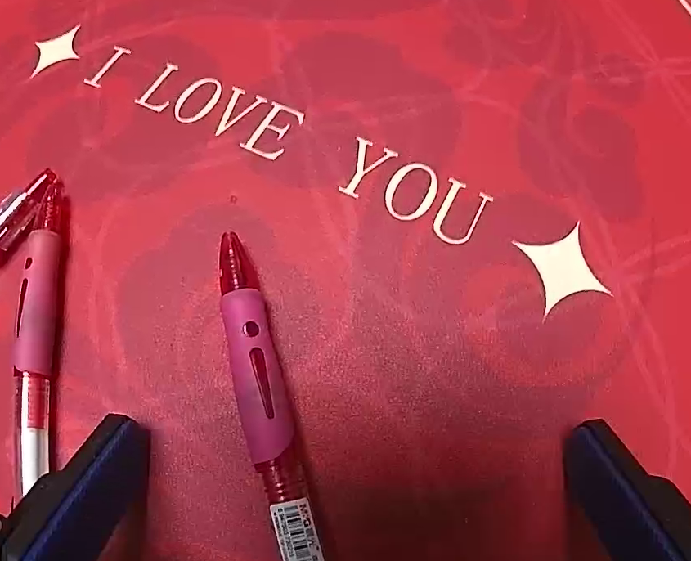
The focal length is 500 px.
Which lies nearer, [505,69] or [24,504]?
[24,504]

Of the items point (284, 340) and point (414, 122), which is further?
point (414, 122)

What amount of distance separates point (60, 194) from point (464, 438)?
0.131 m

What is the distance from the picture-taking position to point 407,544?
105 millimetres

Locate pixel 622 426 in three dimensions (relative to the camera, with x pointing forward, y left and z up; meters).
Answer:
(0.113, -0.072, -0.038)

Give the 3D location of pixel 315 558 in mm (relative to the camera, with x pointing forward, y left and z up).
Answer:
(96, 7, -59)

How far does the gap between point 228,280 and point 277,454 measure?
0.043 m

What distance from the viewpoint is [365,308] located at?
12.4cm

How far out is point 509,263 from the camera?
0.128 metres

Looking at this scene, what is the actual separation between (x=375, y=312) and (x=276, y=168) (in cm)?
4.9

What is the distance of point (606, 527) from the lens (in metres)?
0.083

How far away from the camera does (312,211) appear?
0.436ft

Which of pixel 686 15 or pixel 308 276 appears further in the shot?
pixel 686 15

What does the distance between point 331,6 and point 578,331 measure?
0.134 meters

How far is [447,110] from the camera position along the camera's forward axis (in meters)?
0.144

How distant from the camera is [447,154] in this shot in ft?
0.455

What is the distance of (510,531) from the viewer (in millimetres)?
105

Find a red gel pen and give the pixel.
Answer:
(280, 454)
